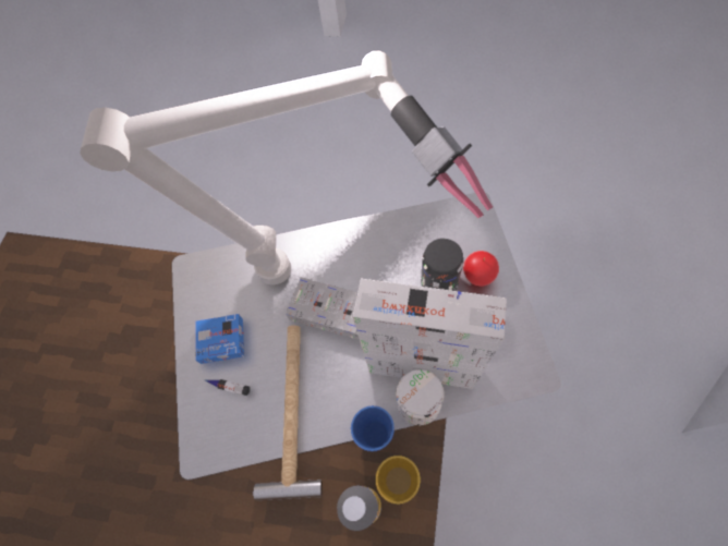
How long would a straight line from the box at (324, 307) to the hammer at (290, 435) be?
23.6 cm
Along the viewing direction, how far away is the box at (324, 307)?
89.1 cm
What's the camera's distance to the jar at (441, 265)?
81.9 cm
